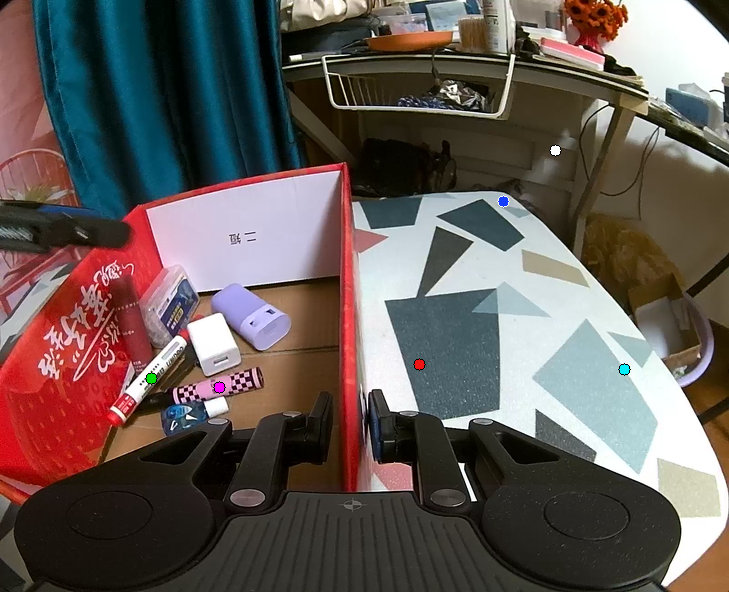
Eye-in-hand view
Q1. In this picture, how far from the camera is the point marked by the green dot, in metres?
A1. 0.244m

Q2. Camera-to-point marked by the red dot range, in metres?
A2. 0.268m

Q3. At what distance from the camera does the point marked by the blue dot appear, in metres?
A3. 0.493m

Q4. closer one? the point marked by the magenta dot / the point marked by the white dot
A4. The point marked by the magenta dot

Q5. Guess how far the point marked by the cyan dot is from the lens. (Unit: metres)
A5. 0.231m

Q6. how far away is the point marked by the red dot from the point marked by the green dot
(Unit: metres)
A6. 0.221m

